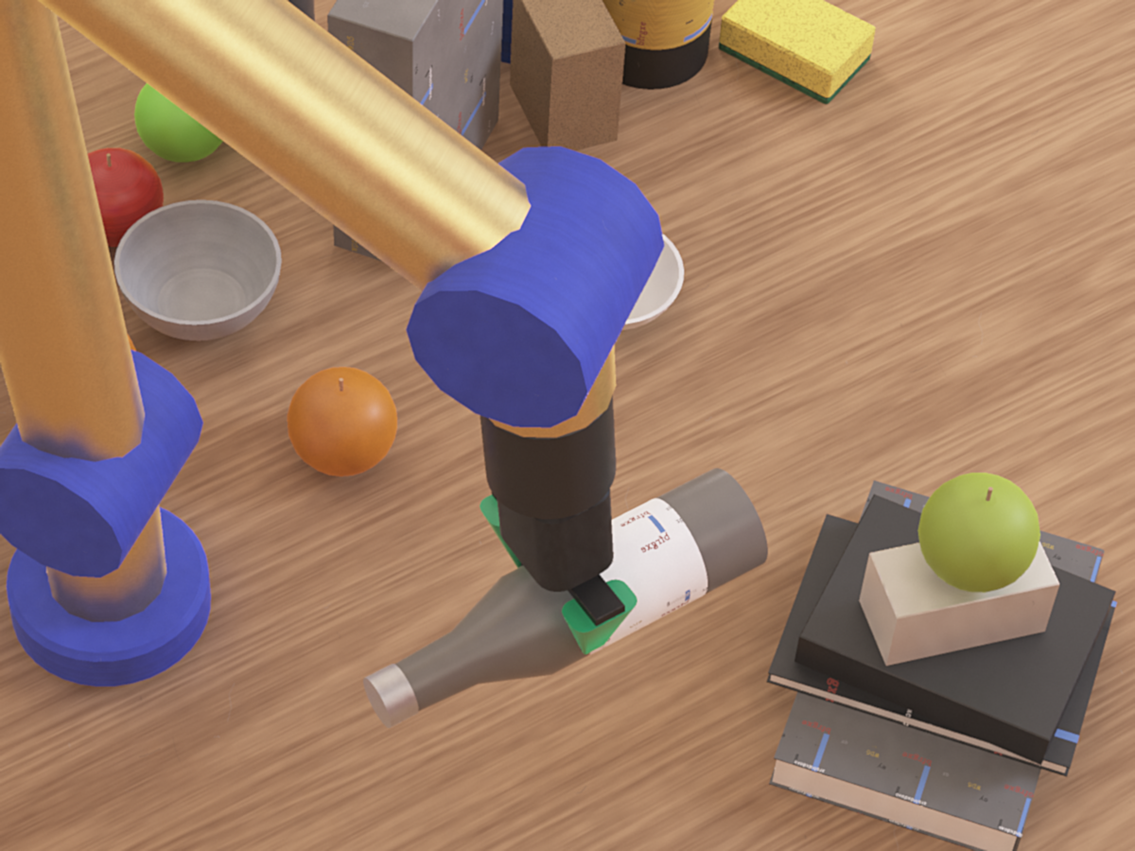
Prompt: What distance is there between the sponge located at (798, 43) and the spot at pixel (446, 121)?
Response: 0.29 metres

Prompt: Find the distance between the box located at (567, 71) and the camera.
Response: 1.96 metres

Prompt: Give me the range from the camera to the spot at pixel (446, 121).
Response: 1.91 metres

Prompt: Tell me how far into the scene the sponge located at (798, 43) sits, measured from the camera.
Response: 2.05 metres

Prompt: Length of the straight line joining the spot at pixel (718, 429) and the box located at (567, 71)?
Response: 0.27 metres

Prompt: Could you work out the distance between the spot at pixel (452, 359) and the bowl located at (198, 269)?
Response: 0.60 metres

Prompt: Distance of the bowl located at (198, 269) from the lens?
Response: 1.93 metres

